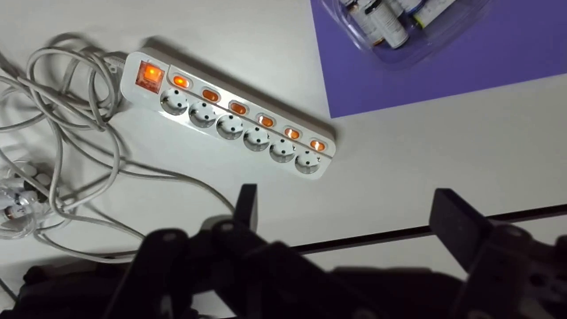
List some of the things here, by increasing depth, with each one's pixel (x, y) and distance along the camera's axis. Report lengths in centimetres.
small labeled vial: [392, 31]; 39.2 cm
clear plastic container: [433, 26]; 41.5 cm
purple sheet: [517, 41]; 42.9 cm
white power strip: [152, 79]; 44.3 cm
white cable: [65, 114]; 50.2 cm
small labeled vial: [6, 200]; 51.1 cm
small labeled vial: [18, 184]; 51.6 cm
clear plastic container: [22, 210]; 52.5 cm
small labeled vial: [13, 212]; 52.9 cm

